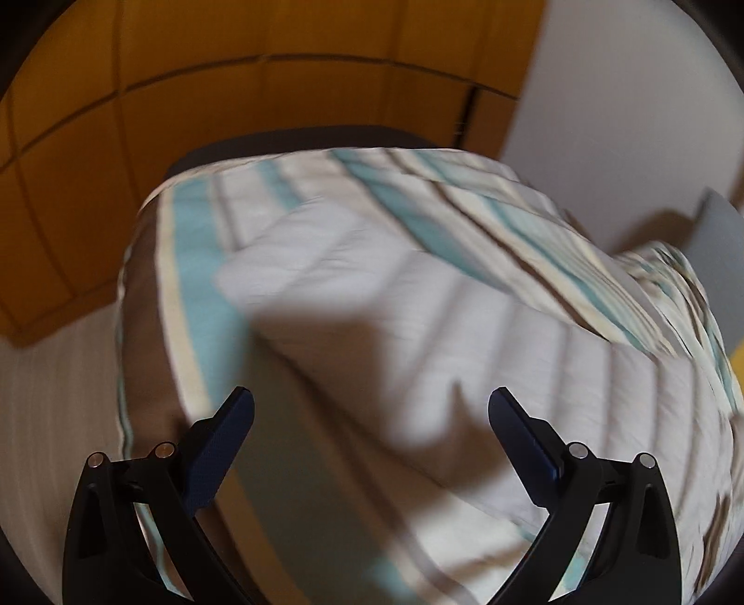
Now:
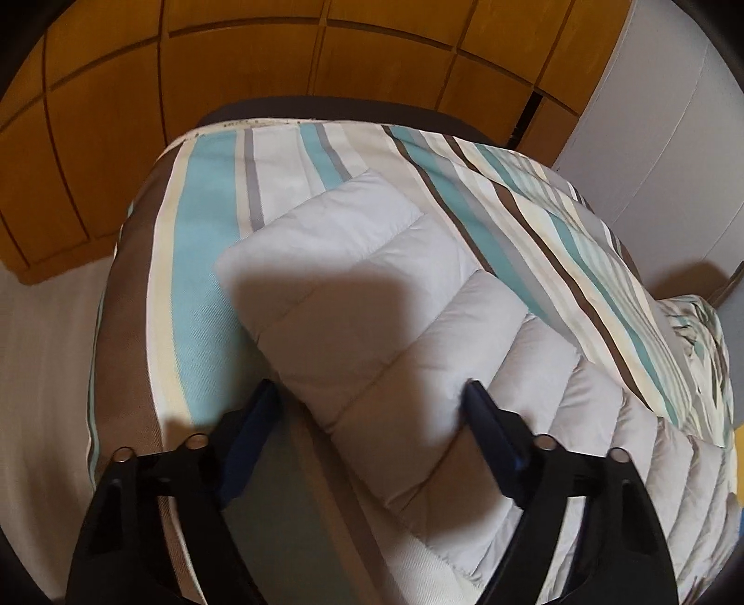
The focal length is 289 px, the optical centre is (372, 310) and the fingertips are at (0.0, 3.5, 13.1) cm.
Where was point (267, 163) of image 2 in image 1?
[237, 198]
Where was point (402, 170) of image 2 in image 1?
[346, 186]
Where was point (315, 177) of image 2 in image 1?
[277, 203]
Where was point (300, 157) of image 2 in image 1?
[262, 190]
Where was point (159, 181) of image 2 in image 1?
[149, 226]
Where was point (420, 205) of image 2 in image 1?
[361, 212]
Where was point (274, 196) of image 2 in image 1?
[248, 223]
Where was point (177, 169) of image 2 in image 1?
[165, 214]
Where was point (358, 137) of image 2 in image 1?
[307, 164]
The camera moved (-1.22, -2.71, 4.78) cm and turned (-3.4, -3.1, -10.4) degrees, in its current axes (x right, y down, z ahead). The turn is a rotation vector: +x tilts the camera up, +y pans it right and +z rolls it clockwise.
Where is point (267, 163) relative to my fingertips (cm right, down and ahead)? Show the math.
Match in image 1: (237, 198)
Lens distortion: too large to triangulate
Estimated depth ≈ 21.1 cm
Right of the camera ≈ -9.0 cm
Down from the camera ≈ -12.6 cm
From the fingertips = (right, down, depth) - fingertips = (-9.0, -12.6, 21.1) - (0.0, 3.5, 13.1) = (-9.0, -16.1, 8.0) cm
Would closing now pinch that exact spot? no
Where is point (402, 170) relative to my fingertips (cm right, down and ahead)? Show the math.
Match in image 1: (346, 186)
Lens distortion: too large to triangulate
Estimated depth ≈ 24.4 cm
Right of the camera ≈ 2.7 cm
Down from the camera ≈ -13.0 cm
From the fingertips = (right, down, depth) - fingertips = (2.7, -13.0, 24.4) - (0.0, 3.5, 13.1) = (2.7, -16.5, 11.3) cm
Would closing now pinch that exact spot? no
